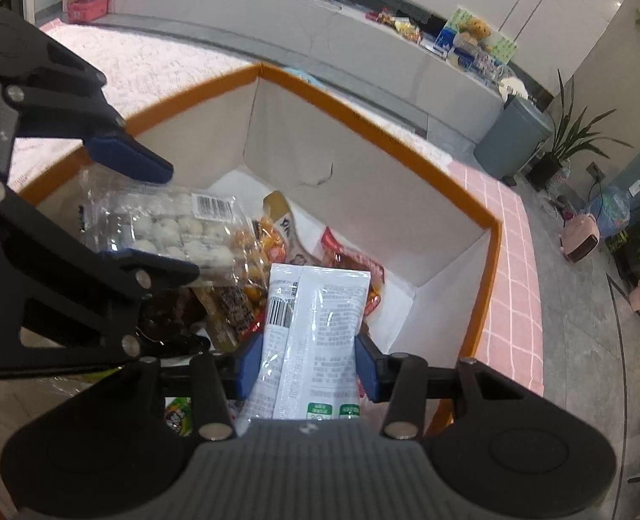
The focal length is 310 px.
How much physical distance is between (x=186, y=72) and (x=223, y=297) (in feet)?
1.18

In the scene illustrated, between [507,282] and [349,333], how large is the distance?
0.29m

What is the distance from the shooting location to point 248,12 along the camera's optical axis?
47.72 inches

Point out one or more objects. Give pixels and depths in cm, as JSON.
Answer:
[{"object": "orange-rimmed box", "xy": [383, 170], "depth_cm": 21.6}, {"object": "white sachet", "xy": [314, 330], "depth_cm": 14.5}]

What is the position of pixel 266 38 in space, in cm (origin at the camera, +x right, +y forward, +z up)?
(-26.1, 131.8, 113.6)

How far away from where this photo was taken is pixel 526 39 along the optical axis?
1.06 metres

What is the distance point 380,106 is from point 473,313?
136.2 centimetres

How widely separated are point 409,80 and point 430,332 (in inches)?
58.25

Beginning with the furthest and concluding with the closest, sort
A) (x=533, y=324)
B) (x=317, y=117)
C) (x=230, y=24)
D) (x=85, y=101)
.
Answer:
(x=230, y=24)
(x=533, y=324)
(x=317, y=117)
(x=85, y=101)

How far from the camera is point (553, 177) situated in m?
1.39

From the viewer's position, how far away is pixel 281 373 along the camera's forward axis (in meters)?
0.13

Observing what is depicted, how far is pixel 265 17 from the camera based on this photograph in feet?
4.01

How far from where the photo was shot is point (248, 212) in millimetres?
269

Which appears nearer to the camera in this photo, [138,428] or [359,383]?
[138,428]

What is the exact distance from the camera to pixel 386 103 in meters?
1.33

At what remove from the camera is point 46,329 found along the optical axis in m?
0.06

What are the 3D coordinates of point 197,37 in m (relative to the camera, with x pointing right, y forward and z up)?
(-0.612, 1.235, 1.142)

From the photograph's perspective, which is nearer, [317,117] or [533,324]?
[317,117]
